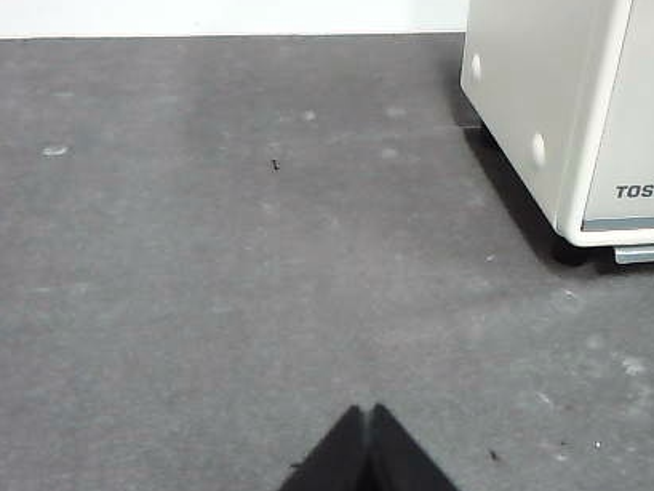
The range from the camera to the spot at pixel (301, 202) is 43.2cm.
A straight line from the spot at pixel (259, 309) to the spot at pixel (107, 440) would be 9.4cm long.
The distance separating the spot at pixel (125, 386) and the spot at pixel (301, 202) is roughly 16.8cm.
